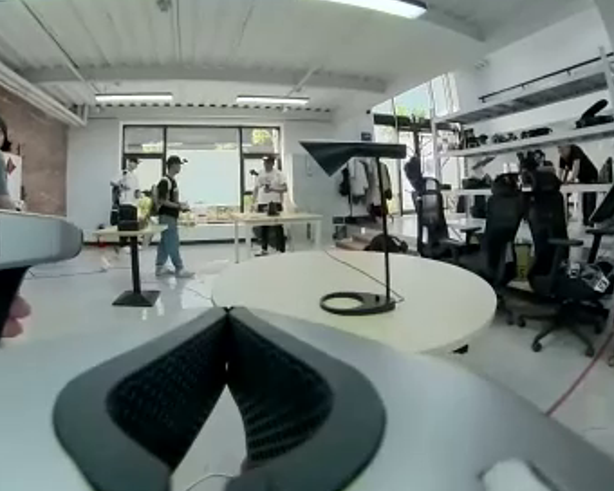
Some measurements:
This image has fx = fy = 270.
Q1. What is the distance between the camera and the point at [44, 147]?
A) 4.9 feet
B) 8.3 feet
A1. B) 8.3 feet

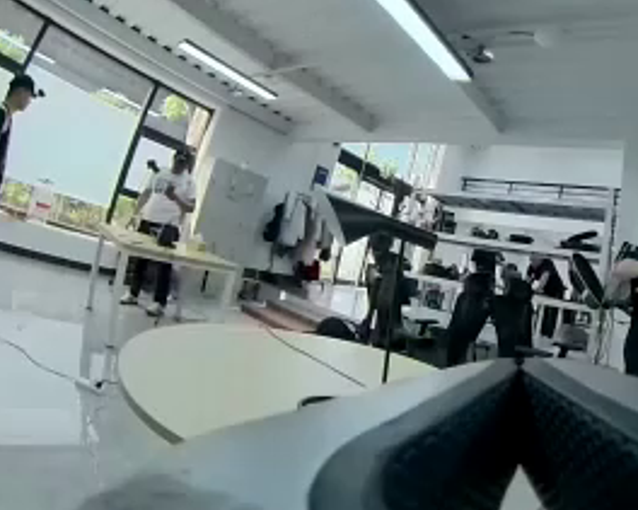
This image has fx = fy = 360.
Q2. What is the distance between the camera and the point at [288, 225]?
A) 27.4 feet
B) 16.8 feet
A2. B) 16.8 feet

